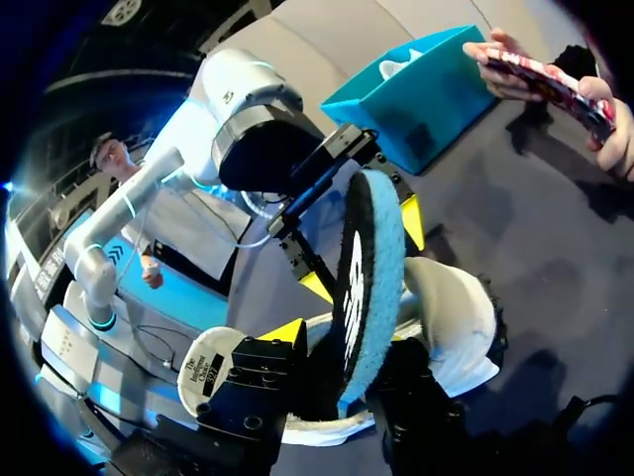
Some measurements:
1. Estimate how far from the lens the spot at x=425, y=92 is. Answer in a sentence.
The distance between the lens and the spot at x=425, y=92 is 208 millimeters.
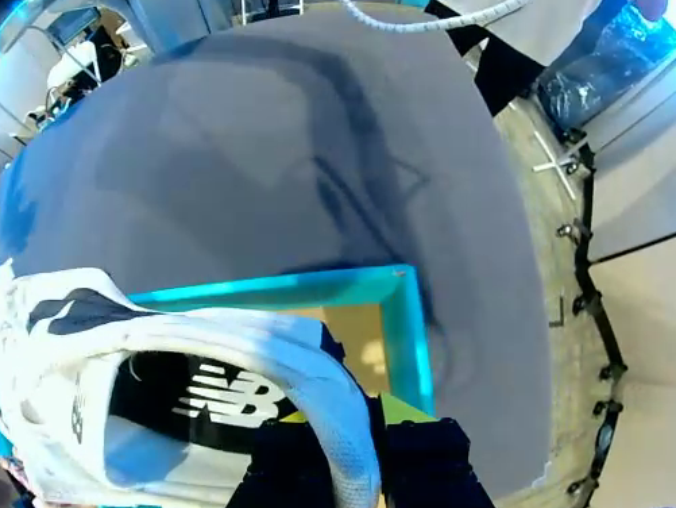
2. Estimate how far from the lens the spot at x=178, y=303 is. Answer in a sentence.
The distance between the lens and the spot at x=178, y=303 is 202 millimeters.
